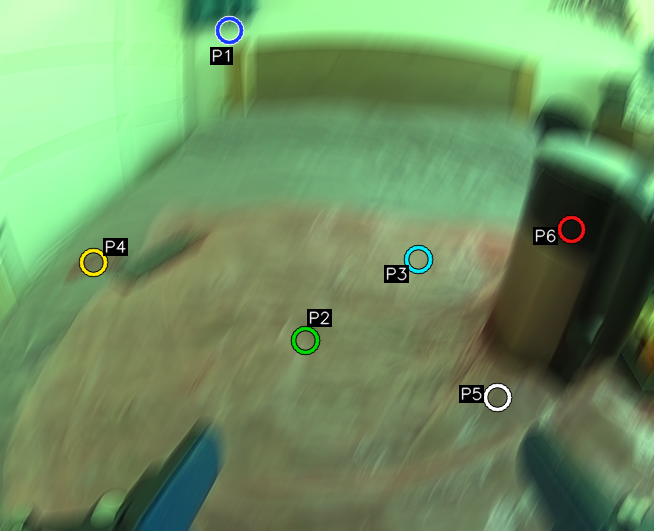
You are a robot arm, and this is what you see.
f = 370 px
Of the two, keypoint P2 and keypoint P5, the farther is keypoint P2.
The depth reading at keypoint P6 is 266 mm.
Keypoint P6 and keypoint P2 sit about 279 mm from each other.
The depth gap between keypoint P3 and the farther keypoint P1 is 1126 mm.
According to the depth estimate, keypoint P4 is 582 mm from the camera.
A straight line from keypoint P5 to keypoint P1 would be 2052 mm long.
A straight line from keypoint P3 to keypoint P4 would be 560 mm long.
